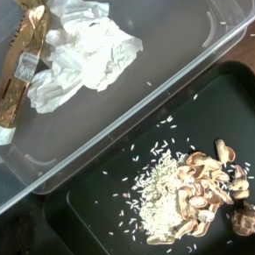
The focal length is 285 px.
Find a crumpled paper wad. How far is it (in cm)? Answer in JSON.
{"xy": [87, 55], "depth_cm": 27.6}
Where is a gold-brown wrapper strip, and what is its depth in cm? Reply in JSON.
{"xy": [22, 61], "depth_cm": 30.0}
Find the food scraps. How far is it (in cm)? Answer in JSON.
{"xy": [192, 195], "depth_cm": 32.7}
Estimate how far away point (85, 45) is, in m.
0.270
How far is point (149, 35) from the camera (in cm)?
32.1
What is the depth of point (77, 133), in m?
0.336
